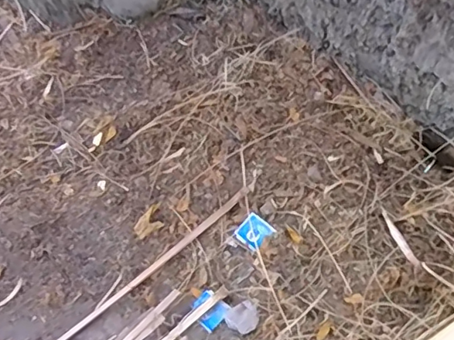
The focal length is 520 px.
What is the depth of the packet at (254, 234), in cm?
100.2
